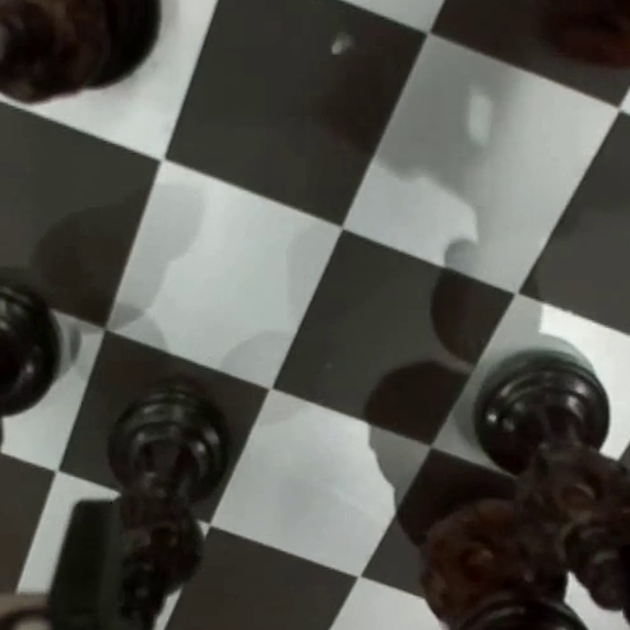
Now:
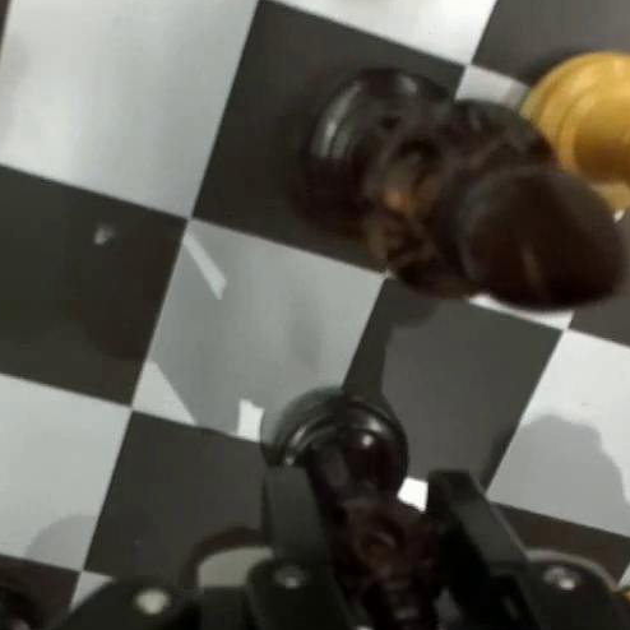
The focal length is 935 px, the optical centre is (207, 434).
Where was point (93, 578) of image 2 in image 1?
[281, 397]
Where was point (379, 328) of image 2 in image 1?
[605, 164]
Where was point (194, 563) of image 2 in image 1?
[380, 394]
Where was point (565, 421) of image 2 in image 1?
out of view
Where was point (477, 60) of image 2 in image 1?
out of view
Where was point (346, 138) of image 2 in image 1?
out of view
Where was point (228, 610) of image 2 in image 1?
on the gripper
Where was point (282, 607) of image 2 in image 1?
on the gripper
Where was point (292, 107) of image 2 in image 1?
out of view
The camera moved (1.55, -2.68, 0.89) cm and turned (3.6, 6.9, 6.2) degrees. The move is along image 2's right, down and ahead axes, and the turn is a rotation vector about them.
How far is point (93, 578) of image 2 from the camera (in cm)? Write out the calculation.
Same point in image 1: (281, 397)
Lens distortion: small
With the camera's turn undone = (281, 397) rotated by (-3.6, -6.9, -6.2) degrees = (167, 454)
Disparity in y = 454 − 578 = -124 px
Pixels from centre = 454 − 434 = 20 px
Depth = (focal length × move down − pixels from centre × move ahead) / disparity = (935 × (-2.68) − 20 × 0.89) / (-124) = (-2505.8 − 17.8) / (-124) = -2523.6 / (-124) = 20.4 cm
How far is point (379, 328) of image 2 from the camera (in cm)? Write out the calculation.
Same point in image 1: (605, 164)
Lens distortion: small
With the camera's turn undone = (605, 164) rotated by (-3.6, -6.9, -6.2) degrees = (447, 203)
Disparity in y = 203 − 328 = -125 px
Pixels from centre = 203 − 434 = -231 px
Depth = (focal length × move down − pixels from centre × move ahead) / disparity = (935 × (-2.68) − (-231) × 0.89) / (-125) = (-2505.8 − (-205.59)) / (-125) = -2300.21 / (-125) = 18.4 cm
